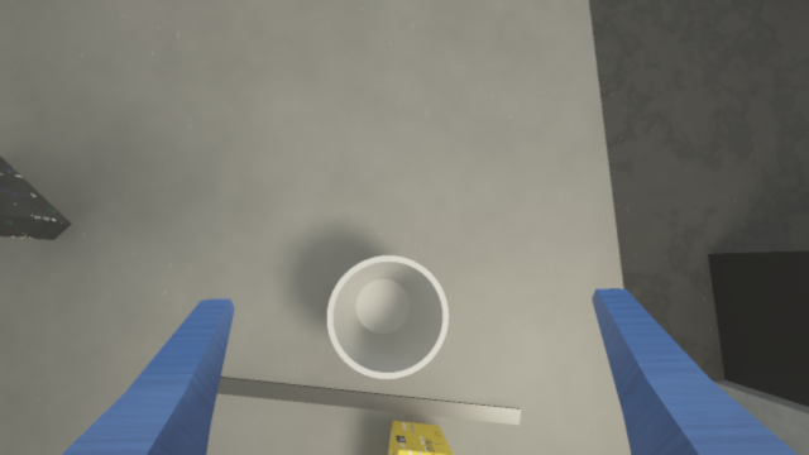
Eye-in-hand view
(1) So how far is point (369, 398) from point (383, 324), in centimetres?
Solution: 6.6
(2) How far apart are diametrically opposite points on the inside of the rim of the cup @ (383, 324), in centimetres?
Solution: 8.0
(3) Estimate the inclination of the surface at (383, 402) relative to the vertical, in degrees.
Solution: 88
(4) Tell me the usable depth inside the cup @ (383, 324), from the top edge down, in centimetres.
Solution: 7.8
